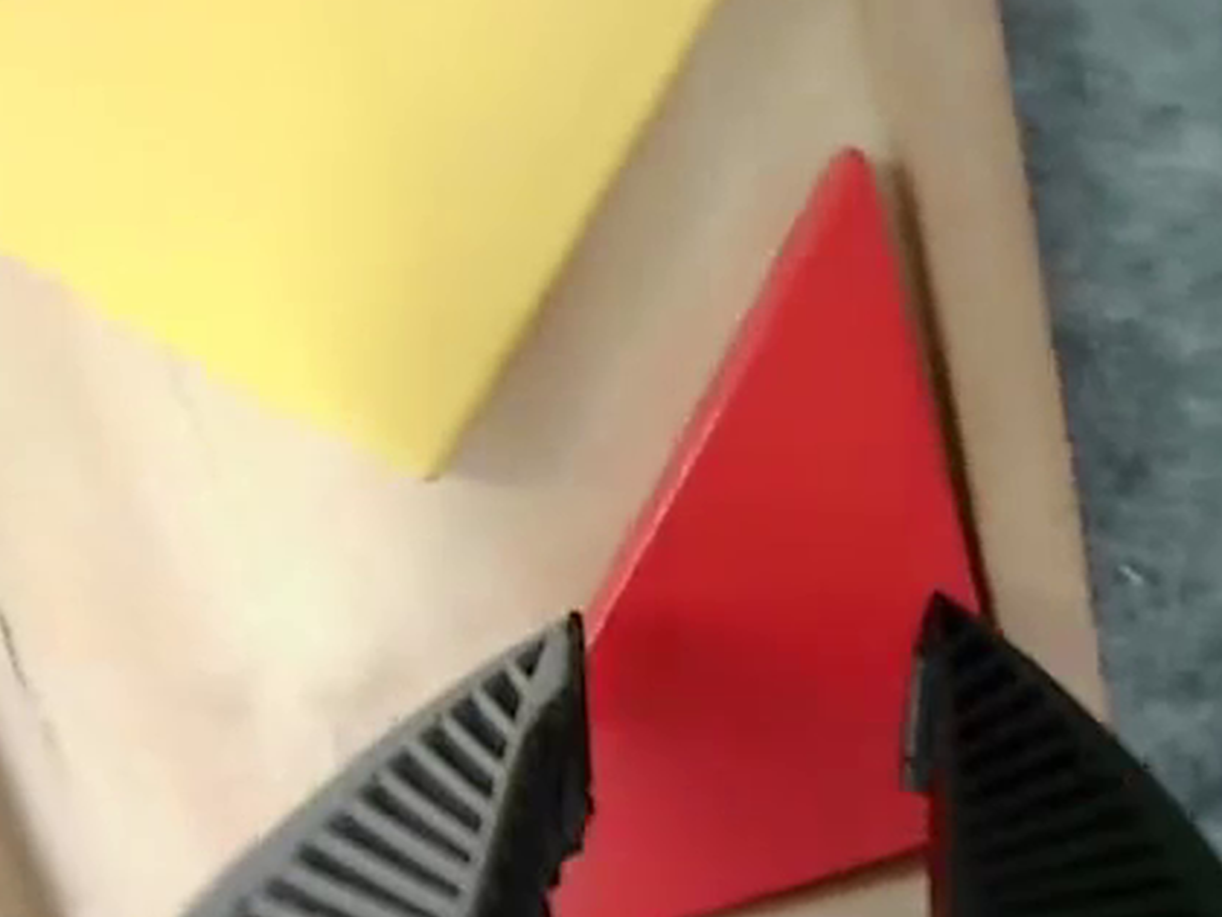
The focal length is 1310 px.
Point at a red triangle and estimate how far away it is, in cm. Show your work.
Position in the image: (766, 636)
Edges: (713, 915), (879, 197)
Size in the image = √((879 - 713)² + (915 - 197)²) = 737 px
Real size ≈ 7.4 cm
Distance = focal length × real size / size in the image = 1310 × 7.4 / 737 = 13.2 cm
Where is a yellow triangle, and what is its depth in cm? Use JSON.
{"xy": [344, 173], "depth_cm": 11.8}
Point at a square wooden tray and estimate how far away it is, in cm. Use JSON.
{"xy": [941, 144], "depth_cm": 12.2}
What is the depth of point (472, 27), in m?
0.12
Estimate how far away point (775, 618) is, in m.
0.13
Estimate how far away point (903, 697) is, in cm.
13.3
